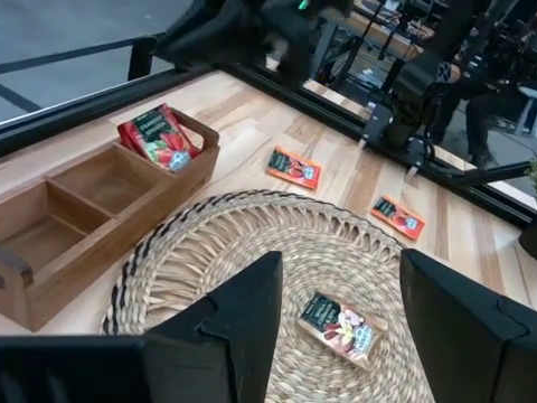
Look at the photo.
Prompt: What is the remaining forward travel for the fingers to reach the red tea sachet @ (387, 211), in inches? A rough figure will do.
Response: The red tea sachet @ (387, 211): 16 in.

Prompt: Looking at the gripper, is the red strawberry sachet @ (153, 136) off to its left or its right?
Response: Left!

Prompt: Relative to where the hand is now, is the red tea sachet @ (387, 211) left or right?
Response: Right, as far as I can tell.

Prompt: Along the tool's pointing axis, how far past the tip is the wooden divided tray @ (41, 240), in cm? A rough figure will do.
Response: 17 cm in the pointing direction.

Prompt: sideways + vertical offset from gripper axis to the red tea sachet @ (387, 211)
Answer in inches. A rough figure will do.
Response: In the gripper's own frame, pointing the fingers straight at the red tea sachet @ (387, 211) calls for a shift of 4 in right and 5 in down.

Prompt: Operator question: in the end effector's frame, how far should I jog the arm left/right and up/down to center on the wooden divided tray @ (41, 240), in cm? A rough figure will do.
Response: In the gripper frame, pointing the fingers straight at the wooden divided tray @ (41, 240) calls for a shift of 23 cm left and 7 cm down.

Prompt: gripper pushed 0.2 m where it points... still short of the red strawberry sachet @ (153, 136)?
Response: yes

